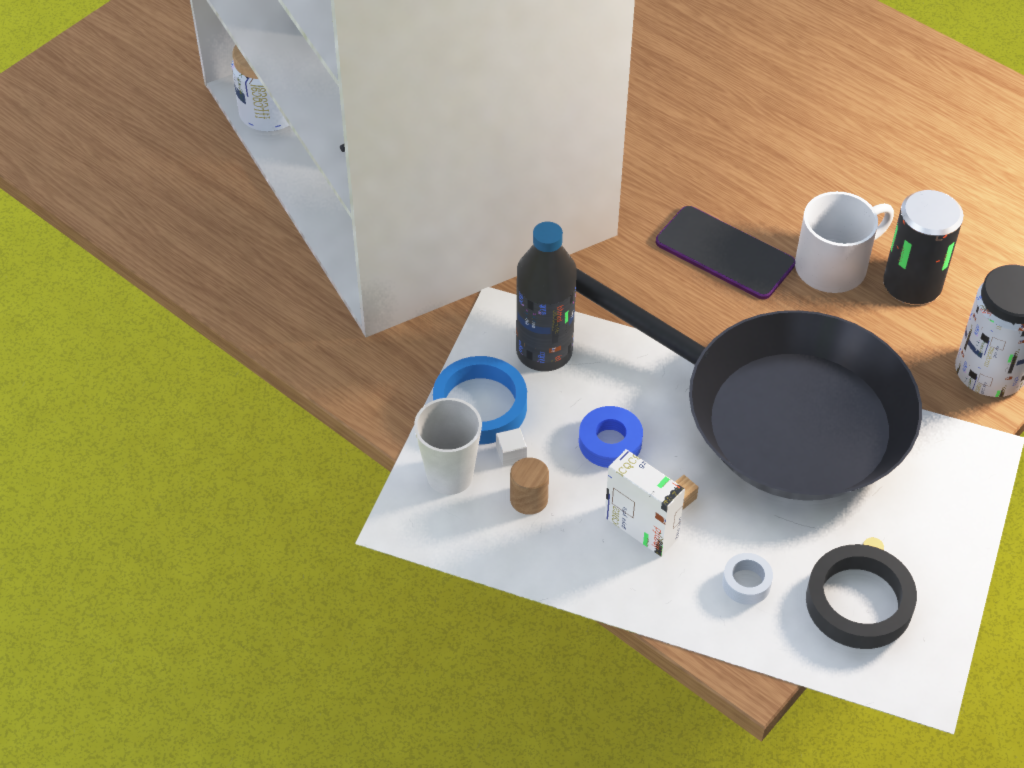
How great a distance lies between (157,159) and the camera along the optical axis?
7.024ft

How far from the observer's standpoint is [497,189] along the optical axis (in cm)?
190.4

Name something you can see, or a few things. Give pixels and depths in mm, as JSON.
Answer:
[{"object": "pan", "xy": [791, 397], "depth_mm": 1921}, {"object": "phone", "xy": [725, 252], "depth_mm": 2043}]

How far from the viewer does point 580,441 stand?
1.872 metres

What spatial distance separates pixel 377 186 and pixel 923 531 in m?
0.649

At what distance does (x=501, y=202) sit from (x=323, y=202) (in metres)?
0.265

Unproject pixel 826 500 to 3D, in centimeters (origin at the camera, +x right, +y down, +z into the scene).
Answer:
(32.1, 11.9, 184.5)

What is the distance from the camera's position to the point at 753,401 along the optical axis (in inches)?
75.48

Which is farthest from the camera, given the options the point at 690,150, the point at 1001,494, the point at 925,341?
the point at 690,150

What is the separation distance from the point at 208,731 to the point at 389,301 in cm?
88.7

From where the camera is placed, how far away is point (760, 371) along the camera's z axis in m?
1.942

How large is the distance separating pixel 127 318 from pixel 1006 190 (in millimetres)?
1522

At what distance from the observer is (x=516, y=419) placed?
1882mm

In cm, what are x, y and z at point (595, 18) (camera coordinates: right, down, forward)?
(8.3, -36.2, 178.8)

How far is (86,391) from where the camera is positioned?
9.589 ft

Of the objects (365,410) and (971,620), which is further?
(365,410)

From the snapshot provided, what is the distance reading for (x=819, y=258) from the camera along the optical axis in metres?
1.983

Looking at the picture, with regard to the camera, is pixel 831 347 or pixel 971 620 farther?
pixel 831 347
